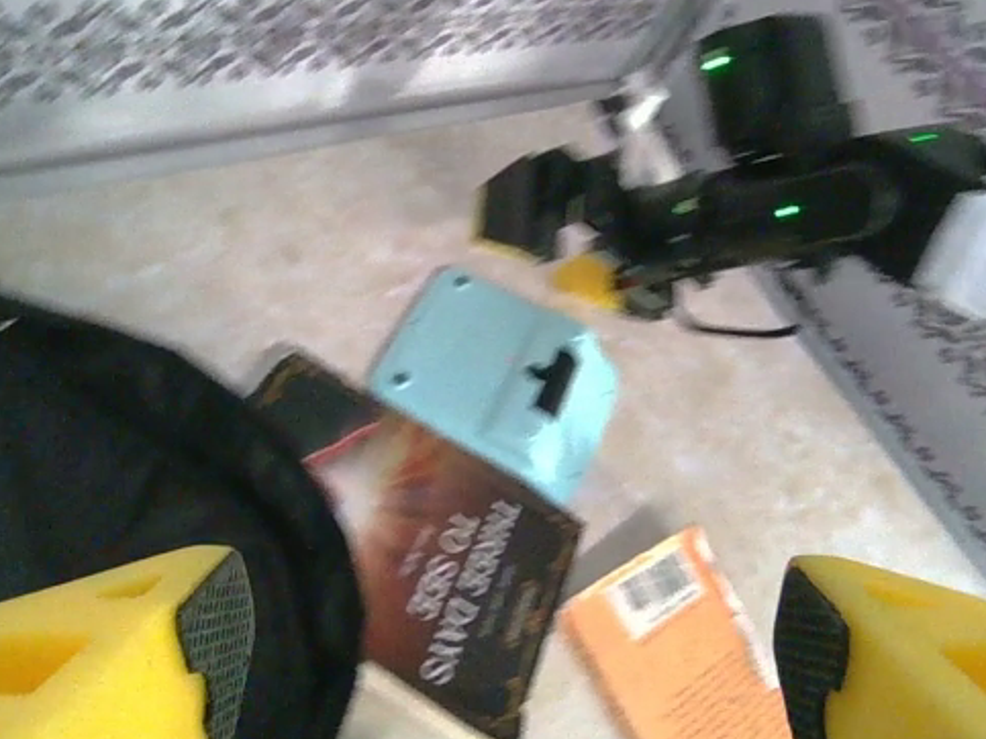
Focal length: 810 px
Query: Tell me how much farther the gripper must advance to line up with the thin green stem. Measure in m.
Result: not visible
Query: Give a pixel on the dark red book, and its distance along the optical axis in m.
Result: 450,568, 0.440 m
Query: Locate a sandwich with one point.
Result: not found
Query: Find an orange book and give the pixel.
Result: 684,650
